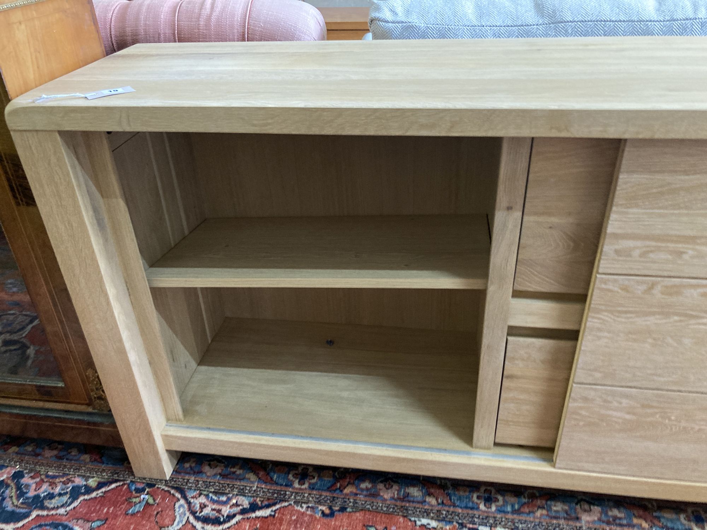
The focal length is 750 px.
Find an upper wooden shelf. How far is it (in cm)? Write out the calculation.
Position in the image: (330, 252)
Endpoints: (146, 272), (488, 249)
Size in the image = sqrt((488 - 146)^2 + (272 - 249)^2) = 343 px
Actual size ≈ 60.1 cm
Distance from the camera = focal length * actual size / size in the image = 750 * 60.1 / 343 = 131.4 cm
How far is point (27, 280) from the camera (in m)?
1.28
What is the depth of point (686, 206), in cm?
101.7
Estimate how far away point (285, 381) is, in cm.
152.0
